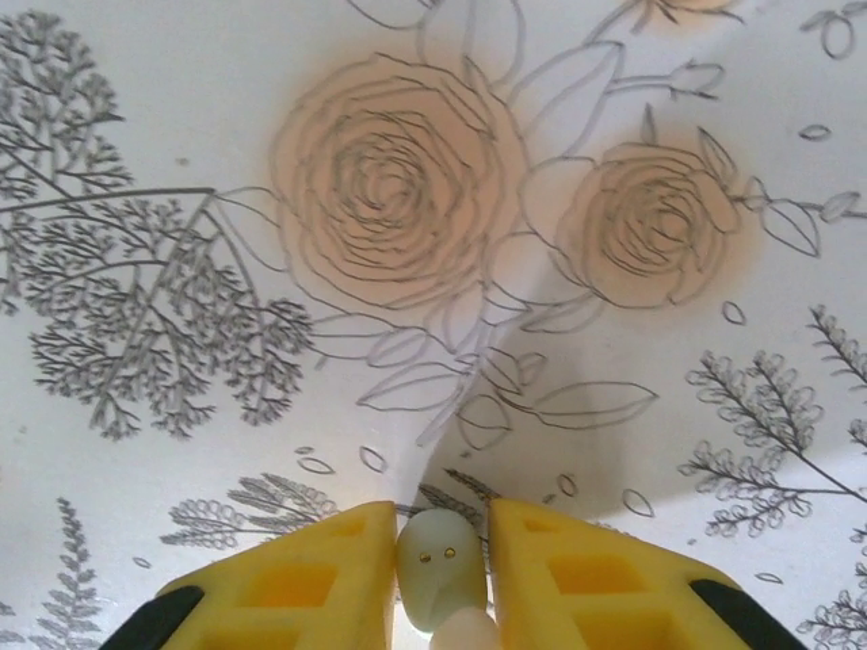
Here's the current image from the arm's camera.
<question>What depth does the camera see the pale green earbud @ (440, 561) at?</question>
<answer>3.5 in.</answer>
